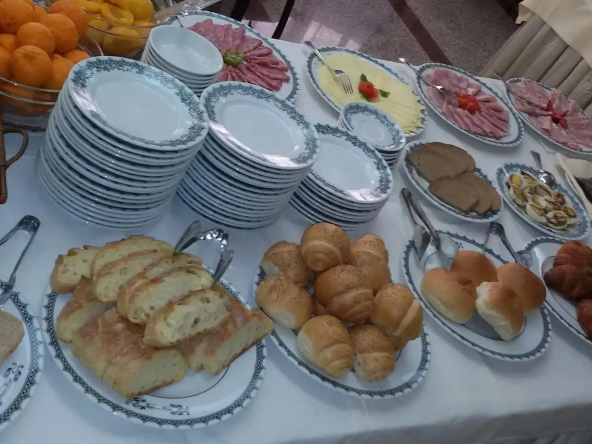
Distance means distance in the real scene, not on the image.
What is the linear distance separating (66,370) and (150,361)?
80 millimetres

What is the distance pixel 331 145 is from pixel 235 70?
23 centimetres

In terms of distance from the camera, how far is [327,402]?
0.80 metres

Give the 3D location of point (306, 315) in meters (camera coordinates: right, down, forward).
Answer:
(0.01, 0.11, 0.81)

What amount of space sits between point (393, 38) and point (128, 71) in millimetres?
2694

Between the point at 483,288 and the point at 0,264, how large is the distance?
2.09 ft

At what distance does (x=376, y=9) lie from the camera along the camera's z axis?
351 centimetres

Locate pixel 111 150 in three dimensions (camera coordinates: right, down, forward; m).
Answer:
(-0.20, -0.08, 0.73)

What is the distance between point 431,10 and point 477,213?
2.89m

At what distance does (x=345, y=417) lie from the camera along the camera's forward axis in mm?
792

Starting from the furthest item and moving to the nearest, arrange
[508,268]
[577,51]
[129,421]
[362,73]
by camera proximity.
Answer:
[577,51]
[362,73]
[508,268]
[129,421]

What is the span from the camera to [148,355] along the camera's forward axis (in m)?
0.66

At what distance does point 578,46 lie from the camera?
2.16 meters

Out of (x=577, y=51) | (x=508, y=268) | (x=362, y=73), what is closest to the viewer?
(x=508, y=268)

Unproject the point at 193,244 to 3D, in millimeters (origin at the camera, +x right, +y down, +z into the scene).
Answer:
(-130, 28, 860)

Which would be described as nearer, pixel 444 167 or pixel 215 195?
pixel 215 195

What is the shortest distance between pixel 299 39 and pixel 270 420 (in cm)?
249

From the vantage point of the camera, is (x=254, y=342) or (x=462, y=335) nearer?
(x=254, y=342)

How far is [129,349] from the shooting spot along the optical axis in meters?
0.66

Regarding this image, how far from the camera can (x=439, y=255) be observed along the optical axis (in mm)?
1029

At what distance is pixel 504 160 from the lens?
1367 mm

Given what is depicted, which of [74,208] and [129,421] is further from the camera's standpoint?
[74,208]

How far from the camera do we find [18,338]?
25.2 inches
